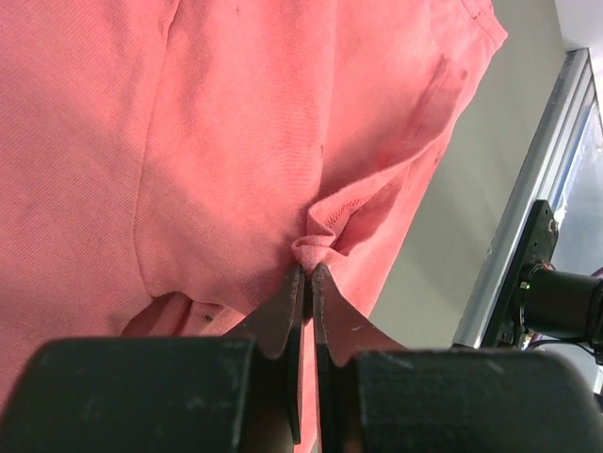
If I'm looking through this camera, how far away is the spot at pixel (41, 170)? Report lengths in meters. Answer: 0.100
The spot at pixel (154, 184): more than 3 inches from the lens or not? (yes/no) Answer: Yes
